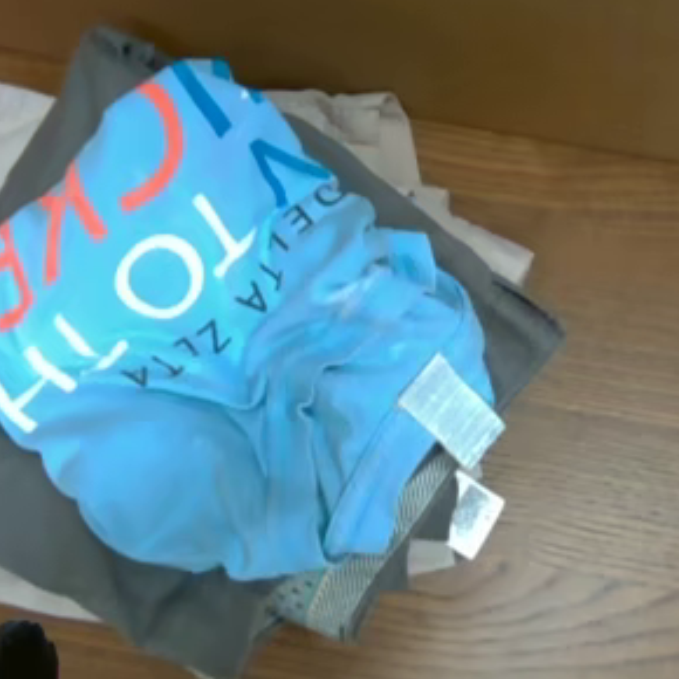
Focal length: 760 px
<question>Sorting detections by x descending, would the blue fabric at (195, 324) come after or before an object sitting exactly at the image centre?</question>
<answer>after</answer>
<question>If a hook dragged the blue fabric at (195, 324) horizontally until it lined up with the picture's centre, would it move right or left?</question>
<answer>right</answer>
